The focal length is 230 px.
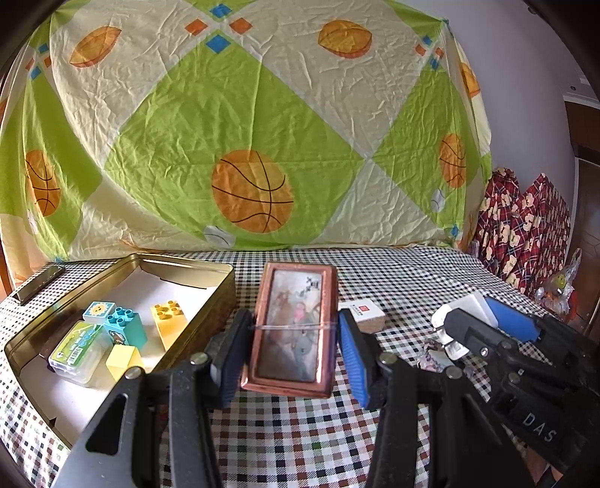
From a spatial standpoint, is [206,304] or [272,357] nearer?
[272,357]

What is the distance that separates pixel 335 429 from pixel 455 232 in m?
0.645

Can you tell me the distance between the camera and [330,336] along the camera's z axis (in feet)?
0.346

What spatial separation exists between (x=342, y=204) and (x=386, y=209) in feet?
0.380

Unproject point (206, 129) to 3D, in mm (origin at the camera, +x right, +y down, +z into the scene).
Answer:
(-152, -223, 338)

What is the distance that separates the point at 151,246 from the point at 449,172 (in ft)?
2.513

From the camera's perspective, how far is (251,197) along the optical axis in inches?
16.05

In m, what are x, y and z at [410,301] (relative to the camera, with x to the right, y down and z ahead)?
(0.183, 0.071, 0.322)

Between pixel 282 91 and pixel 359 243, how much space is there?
368 mm

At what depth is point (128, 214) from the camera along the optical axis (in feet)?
1.215

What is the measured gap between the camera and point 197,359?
7.5 cm

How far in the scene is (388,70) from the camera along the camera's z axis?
36.6 centimetres

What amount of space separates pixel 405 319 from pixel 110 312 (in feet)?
1.228

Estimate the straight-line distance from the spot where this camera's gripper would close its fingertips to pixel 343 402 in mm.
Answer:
108

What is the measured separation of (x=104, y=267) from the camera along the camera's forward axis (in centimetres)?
36.2

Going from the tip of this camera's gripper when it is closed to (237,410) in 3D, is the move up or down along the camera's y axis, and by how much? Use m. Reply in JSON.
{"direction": "down", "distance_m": 0.092}

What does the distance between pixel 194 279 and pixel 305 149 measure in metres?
0.301

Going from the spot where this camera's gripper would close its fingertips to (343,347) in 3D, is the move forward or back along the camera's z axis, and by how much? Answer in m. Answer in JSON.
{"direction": "back", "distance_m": 0.029}

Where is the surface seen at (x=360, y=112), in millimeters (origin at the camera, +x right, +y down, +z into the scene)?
(140, -299, 395)

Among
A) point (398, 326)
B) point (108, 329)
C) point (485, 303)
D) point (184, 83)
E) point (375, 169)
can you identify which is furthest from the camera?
point (375, 169)

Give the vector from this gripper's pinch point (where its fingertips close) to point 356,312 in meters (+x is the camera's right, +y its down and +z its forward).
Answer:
(0.075, 0.030, 0.126)

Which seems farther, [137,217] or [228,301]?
[137,217]

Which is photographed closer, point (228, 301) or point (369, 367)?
point (369, 367)

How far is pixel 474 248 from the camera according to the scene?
0.622m

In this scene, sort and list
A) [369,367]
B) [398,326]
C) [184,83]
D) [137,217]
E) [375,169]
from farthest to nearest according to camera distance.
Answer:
[375,169]
[137,217]
[184,83]
[398,326]
[369,367]

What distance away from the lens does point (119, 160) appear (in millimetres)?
312

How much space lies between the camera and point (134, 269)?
12.44 inches
